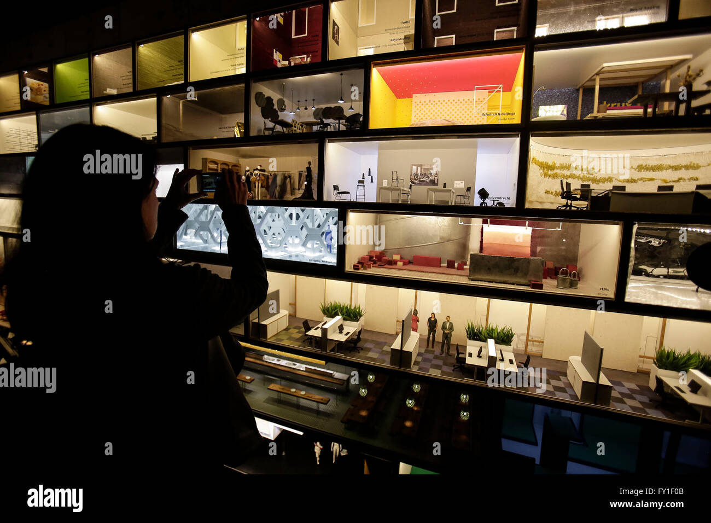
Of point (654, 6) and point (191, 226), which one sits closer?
point (654, 6)

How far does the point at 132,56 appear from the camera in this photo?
2971 millimetres

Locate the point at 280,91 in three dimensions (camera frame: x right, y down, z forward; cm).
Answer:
(-64, -145, 273)

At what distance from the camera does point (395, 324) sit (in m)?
2.85

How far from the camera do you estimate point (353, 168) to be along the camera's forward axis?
105 inches

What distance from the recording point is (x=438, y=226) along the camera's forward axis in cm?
268

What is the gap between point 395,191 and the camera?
7.70ft

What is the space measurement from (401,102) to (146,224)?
2.09m

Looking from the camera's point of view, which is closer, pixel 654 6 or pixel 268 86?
pixel 654 6

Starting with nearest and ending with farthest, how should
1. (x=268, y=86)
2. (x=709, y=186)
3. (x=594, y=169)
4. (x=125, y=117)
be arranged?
(x=709, y=186) → (x=594, y=169) → (x=268, y=86) → (x=125, y=117)

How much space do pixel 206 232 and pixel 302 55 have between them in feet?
5.76

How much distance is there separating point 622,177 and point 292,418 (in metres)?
3.02

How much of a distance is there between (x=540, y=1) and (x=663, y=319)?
7.21ft

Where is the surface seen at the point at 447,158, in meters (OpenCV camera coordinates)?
(0.70, -0.79, 2.46)

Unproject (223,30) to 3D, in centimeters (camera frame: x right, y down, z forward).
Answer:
(-114, -199, 275)

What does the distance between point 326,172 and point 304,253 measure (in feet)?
2.20

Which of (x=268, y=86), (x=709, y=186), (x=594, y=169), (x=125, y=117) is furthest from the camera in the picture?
(x=125, y=117)

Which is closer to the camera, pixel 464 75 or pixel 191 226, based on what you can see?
pixel 464 75

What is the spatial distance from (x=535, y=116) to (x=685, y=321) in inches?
65.7

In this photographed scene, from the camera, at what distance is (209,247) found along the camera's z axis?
298cm

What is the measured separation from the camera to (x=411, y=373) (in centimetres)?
223

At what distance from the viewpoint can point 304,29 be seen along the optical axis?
253cm

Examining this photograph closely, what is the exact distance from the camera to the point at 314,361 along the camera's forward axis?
3211mm
